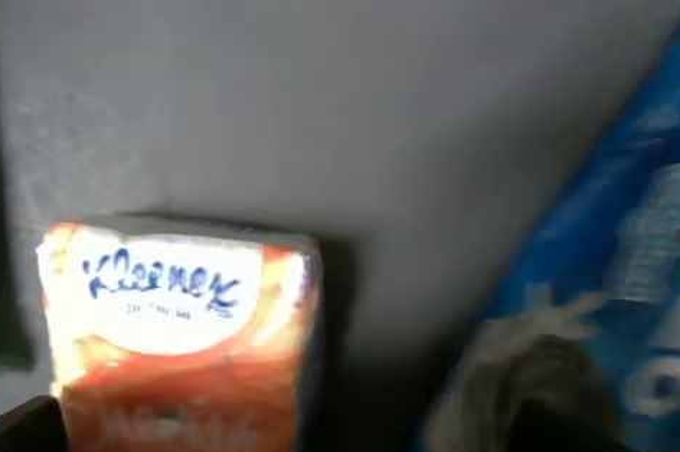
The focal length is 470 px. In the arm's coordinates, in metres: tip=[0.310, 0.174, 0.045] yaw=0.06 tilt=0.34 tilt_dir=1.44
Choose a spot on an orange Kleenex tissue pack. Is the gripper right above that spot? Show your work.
Orange Kleenex tissue pack: at (182, 297)
Spot straight below the gripper: (278, 425)
Error right in the picture ~ -0.018 m
Error up in the picture ~ 0.027 m
Picture right, in the arm's axes = (cos(yaw), sin(yaw)) = (cos(0.06), sin(0.06)) = (0.998, 0.060)
Picture up, in the arm's axes = (-sin(yaw), cos(yaw)) = (-0.060, 0.998)
Move = error right * picture right + error up * picture up = -0.018 * (0.998, 0.060) + 0.027 * (-0.060, 0.998) = (-0.020, 0.026) m
New position = tip + move = (0.310, 0.174) + (-0.020, 0.026) = (0.290, 0.200) m
Distance to move = sqrt((-0.020)**2 + 0.026**2) = 0.033 m
Lined up (within 0.02 m)? 0.033 >= 0.02, so no
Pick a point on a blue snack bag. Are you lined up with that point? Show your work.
Blue snack bag: at (607, 339)
Spot straight below the gripper: (278, 425)
Error right in the picture ~ 0.073 m
Error up in the picture ~ 0.016 m
Picture right, in the arm's axes = (cos(yaw), sin(yaw)) = (cos(0.06), sin(0.06)) = (0.998, 0.060)
Picture up, in the arm's axes = (-sin(yaw), cos(yaw)) = (-0.060, 0.998)
Move = error right * picture right + error up * picture up = 0.073 * (0.998, 0.060) + 0.016 * (-0.060, 0.998) = (0.072, 0.020) m
New position = tip + move = (0.310, 0.174) + (0.072, 0.020) = (0.382, 0.194) m
Distance to move = sqrt(0.072**2 + 0.020**2) = 0.075 m
Lined up (within 0.02 m)? 0.075 >= 0.02, so no
